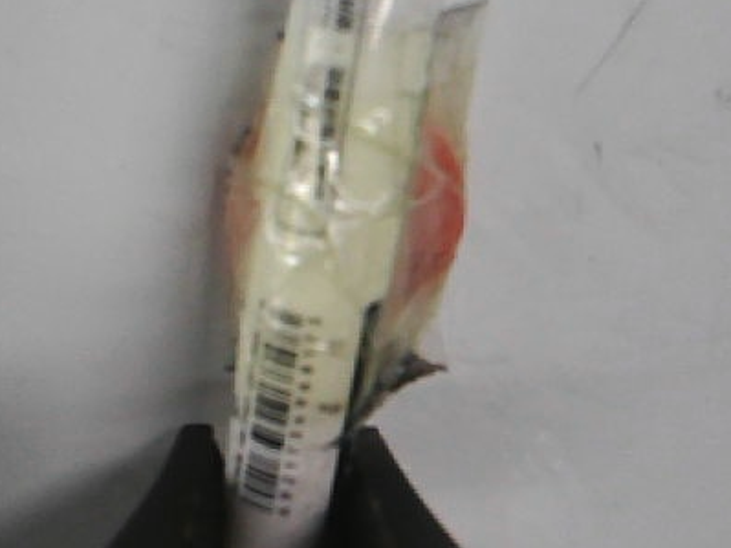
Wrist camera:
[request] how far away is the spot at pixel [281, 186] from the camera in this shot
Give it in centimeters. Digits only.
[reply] 9.0
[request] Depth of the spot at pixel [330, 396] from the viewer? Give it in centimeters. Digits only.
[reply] 9.8
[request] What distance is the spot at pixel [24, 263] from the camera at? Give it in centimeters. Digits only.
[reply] 11.0
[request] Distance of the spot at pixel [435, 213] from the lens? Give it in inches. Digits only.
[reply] 4.2
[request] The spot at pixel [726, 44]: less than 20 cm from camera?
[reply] Yep.
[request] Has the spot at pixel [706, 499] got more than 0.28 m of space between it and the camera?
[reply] Nope.
